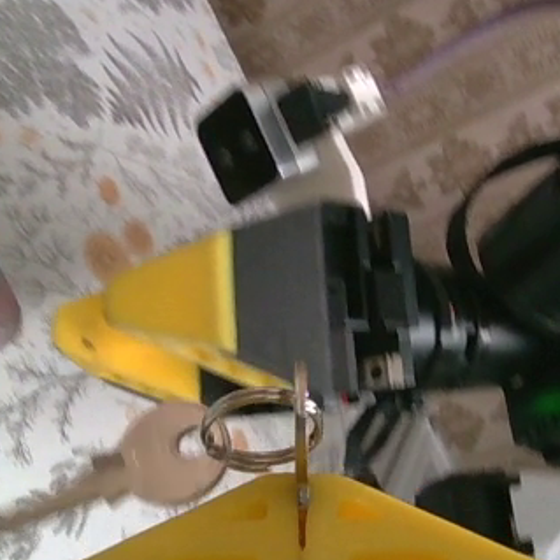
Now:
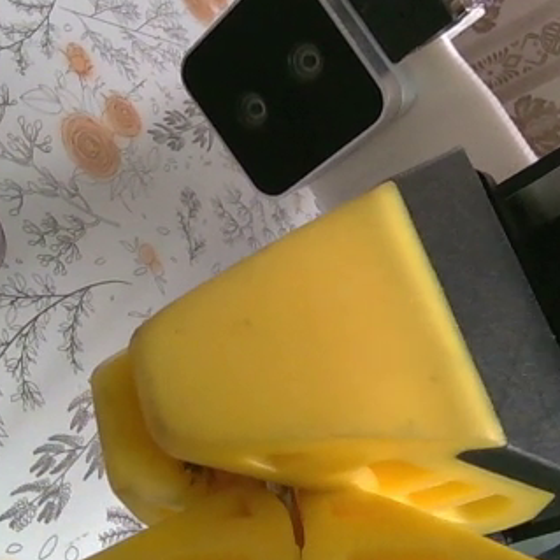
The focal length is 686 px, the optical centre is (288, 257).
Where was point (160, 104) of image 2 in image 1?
[171, 230]
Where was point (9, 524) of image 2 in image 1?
out of view
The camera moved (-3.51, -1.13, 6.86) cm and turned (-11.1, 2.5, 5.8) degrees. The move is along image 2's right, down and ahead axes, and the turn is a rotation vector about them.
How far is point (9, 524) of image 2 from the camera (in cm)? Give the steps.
In image 1: out of view, so can't triangulate
Depth by eye ≈ 25.2 cm
